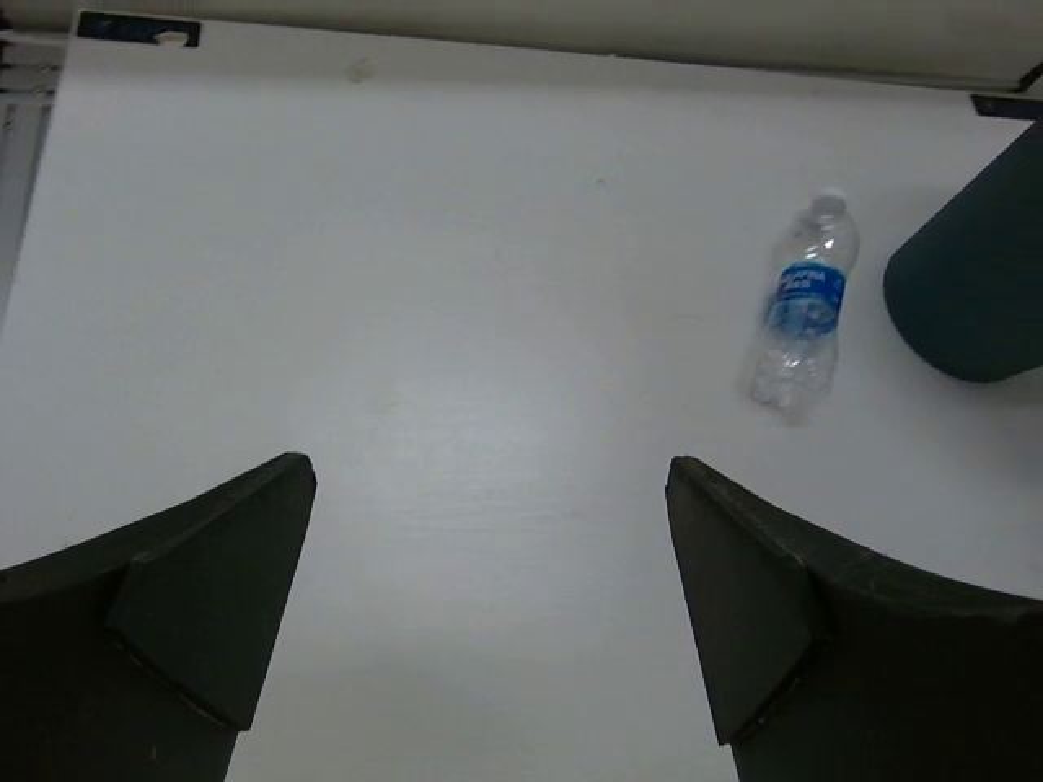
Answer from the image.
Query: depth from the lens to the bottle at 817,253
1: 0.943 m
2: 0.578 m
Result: 2: 0.578 m
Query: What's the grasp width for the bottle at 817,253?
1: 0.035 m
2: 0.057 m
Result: 2: 0.057 m
